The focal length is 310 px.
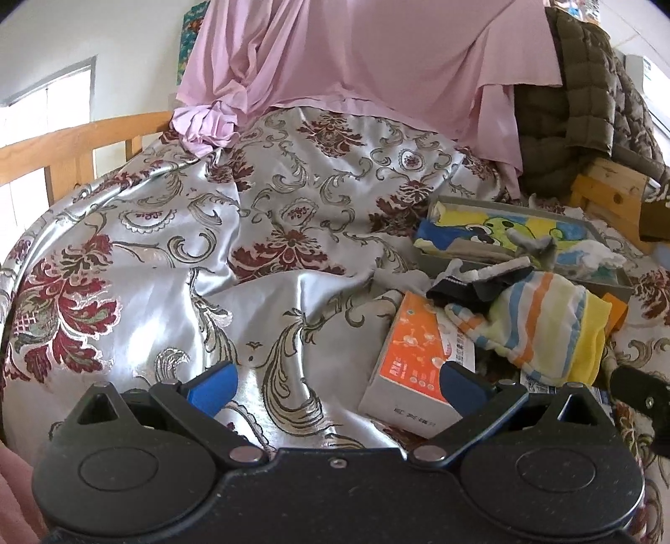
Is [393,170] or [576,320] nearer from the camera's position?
[576,320]

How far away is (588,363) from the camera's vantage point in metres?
0.207

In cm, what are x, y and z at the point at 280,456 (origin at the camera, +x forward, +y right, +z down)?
(6.0, -1.3, 3.6)

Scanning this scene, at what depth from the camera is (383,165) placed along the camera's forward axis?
0.637m

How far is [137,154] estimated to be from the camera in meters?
0.535

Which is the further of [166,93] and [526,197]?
[166,93]

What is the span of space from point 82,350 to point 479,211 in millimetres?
673

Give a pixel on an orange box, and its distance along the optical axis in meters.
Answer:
[408,356], 0.229 meters

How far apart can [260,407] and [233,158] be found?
560 millimetres

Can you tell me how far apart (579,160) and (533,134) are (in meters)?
0.156

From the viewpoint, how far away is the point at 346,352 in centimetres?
27.8

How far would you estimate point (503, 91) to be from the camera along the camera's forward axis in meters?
0.661

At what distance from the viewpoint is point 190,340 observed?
0.229 meters

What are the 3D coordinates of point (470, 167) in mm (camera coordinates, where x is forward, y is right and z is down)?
(667, 318, -292)

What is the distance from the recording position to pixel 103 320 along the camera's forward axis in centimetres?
18.4

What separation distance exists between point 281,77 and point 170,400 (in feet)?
3.578

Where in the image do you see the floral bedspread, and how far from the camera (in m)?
(188, 260), 0.312 m

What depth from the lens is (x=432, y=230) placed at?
492 millimetres
